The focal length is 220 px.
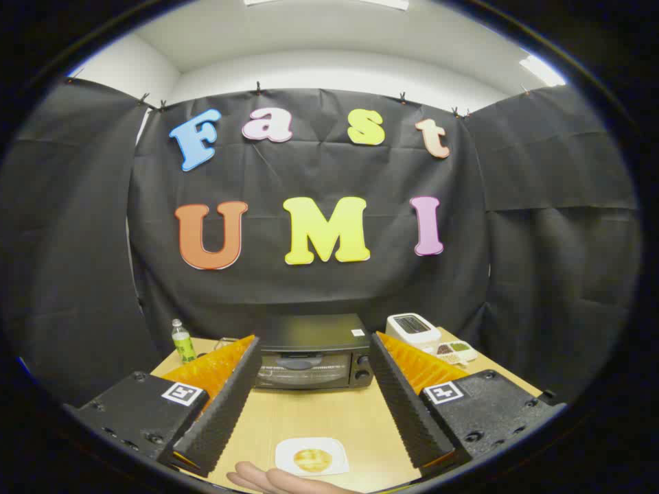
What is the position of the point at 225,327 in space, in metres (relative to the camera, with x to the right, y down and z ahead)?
(-0.431, 0.384, 0.810)

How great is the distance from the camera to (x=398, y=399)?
3.05 inches

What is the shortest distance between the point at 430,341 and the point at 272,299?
0.607 m

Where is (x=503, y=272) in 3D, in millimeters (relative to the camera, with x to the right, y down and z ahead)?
(933, 138, 926)

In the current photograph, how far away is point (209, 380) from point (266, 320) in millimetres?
605

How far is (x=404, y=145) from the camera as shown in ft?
3.376

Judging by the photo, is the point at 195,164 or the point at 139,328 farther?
the point at 195,164

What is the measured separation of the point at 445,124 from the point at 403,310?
1289mm

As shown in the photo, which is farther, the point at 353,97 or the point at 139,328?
the point at 353,97

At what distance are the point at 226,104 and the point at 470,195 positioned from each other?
1.445 metres

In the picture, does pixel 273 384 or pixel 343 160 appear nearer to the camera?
pixel 273 384

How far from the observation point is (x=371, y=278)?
923 mm

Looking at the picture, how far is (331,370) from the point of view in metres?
0.476

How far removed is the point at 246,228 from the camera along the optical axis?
0.881m

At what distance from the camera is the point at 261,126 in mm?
919

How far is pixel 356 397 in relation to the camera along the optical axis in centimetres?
47.1

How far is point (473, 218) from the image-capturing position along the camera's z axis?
1.036 metres

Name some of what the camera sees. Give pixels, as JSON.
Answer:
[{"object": "white plate", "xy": [290, 455]}]
